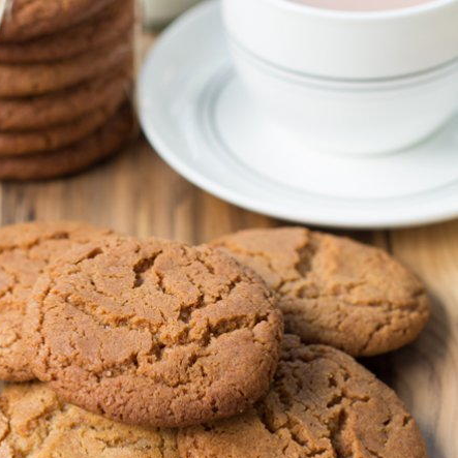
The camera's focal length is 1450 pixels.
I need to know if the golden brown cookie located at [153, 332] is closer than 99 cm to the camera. yes
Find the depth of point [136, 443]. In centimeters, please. approximately 43.4 cm
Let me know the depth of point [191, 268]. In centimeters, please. approximately 45.0 cm
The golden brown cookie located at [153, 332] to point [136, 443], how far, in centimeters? approximately 3.4 cm
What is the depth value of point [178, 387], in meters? approximately 0.416 m
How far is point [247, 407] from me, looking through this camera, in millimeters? approximately 420 mm
